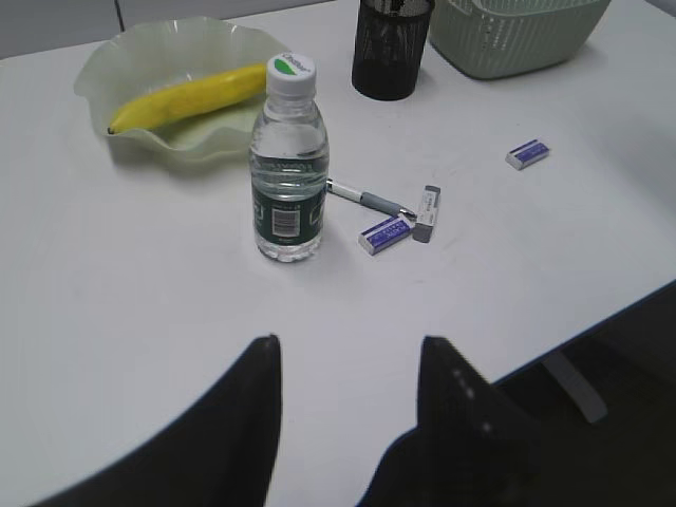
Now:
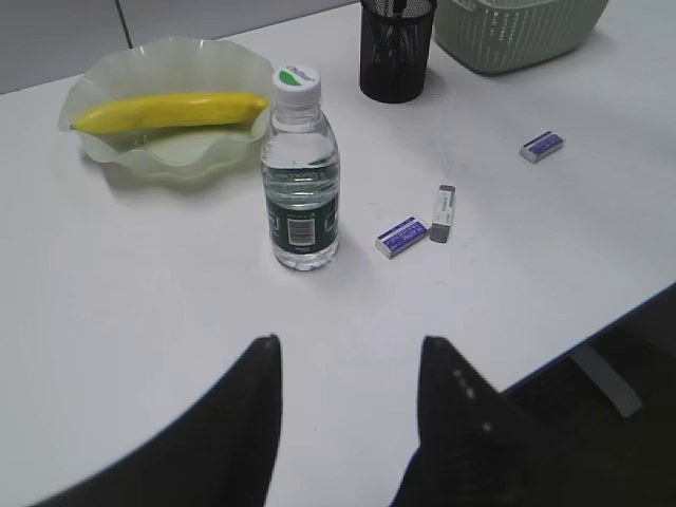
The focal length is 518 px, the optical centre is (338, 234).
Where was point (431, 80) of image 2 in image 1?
[423, 80]
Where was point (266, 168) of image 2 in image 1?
[254, 156]
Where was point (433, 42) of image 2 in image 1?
[428, 43]
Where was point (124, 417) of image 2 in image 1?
[94, 399]
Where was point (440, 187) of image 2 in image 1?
[426, 187]
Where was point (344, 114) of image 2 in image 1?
[335, 108]
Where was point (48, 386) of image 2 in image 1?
[18, 363]
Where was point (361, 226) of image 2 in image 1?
[345, 220]
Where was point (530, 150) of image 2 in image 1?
[516, 157]
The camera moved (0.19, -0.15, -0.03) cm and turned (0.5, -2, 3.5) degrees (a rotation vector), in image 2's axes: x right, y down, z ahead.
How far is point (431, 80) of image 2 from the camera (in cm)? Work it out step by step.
Match in image 1: (423, 80)
Lens distortion: small
Corrected for the turn = (423, 80) rotated by (-0.5, 2, -3.5) degrees = (432, 79)
Disparity in x = 432 − 431 = 1 px, too small to triangulate
Estimated depth ≈ 63.4 cm
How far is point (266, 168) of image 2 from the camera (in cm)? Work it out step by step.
Match in image 1: (254, 156)
Lens distortion: small
Corrected for the turn = (254, 156) rotated by (-0.5, 2, -3.5) degrees = (268, 166)
Disparity in x = 268 − 266 = 2 px, too small to triangulate
Estimated depth ≈ 36.9 cm
